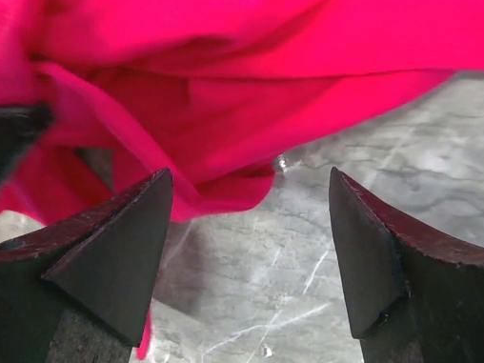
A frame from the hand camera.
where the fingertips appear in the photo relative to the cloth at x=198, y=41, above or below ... below
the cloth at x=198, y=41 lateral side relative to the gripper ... left
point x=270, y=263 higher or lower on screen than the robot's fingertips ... lower
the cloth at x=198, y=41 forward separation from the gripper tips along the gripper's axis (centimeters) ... 5.8
